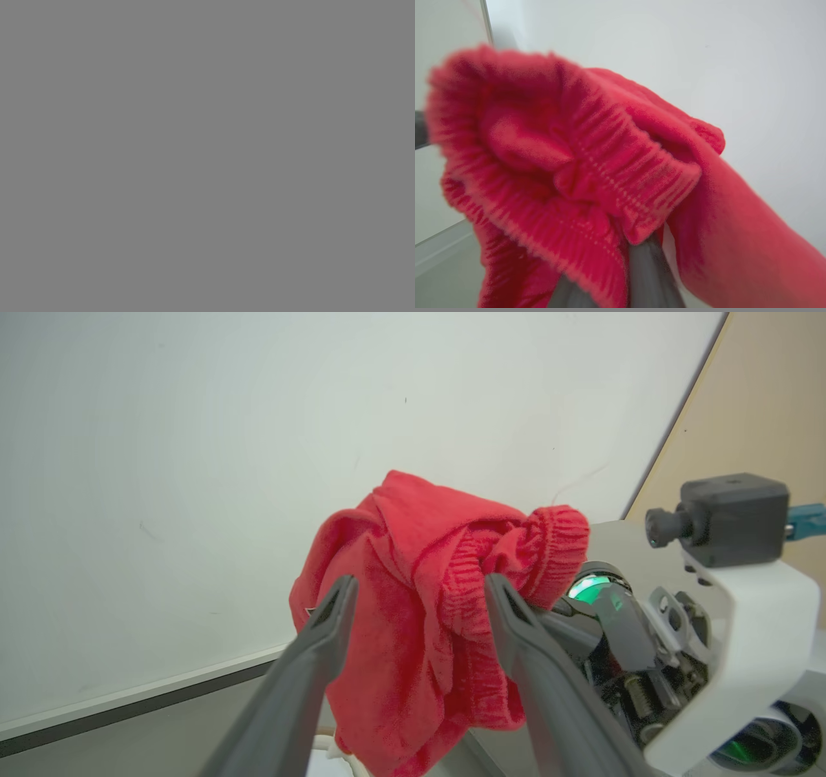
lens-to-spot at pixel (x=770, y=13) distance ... 37 cm
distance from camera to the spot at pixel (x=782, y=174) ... 44 cm
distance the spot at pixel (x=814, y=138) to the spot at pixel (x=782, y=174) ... 9 cm
